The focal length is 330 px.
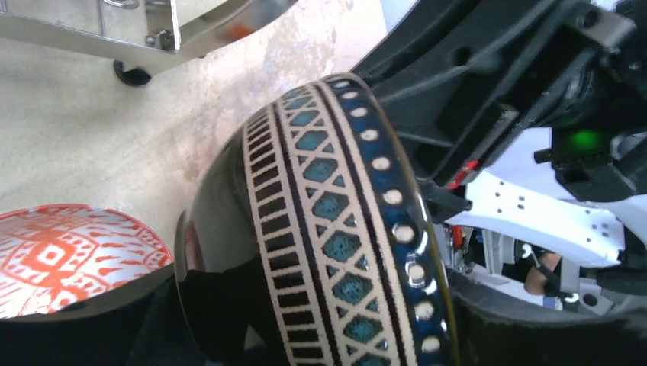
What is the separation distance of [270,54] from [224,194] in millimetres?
292

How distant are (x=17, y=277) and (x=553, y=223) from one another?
466 millimetres

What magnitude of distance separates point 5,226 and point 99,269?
64mm

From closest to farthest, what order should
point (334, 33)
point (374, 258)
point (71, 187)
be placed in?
1. point (374, 258)
2. point (71, 187)
3. point (334, 33)

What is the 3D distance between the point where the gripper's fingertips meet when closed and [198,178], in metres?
0.162

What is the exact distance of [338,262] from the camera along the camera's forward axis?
0.209 ft

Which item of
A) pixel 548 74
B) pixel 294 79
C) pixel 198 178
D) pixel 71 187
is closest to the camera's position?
pixel 548 74

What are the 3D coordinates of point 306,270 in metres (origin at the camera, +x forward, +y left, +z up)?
(0.065, 0.004, -0.017)

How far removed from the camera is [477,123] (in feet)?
0.484

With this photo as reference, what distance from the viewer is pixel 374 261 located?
0.063 metres

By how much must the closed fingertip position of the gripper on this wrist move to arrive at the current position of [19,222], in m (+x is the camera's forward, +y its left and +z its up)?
(0.004, 0.137, 0.008)

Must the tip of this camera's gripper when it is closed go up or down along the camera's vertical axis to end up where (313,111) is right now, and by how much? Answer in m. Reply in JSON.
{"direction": "up", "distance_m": 0.044}

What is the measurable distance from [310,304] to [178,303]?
1.82 inches

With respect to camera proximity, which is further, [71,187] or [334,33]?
[334,33]

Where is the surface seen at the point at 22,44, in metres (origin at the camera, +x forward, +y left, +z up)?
(0.181, 0.170, 0.079)

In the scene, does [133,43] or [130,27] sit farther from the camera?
[130,27]

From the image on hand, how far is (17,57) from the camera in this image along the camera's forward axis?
17.9 cm

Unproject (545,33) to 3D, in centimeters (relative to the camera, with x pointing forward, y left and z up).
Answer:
(12.4, -8.3, 5.8)

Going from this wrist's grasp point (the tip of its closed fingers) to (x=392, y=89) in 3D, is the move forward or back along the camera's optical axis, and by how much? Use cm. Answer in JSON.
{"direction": "back", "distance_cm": 1.9}

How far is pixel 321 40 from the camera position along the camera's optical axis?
1.347ft

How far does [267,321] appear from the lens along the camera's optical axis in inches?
2.69

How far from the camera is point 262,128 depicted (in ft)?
0.280

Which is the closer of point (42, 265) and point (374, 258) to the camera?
point (374, 258)

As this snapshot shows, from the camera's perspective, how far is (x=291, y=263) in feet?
0.219

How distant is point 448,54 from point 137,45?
0.503 ft

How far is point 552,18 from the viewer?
0.118 metres
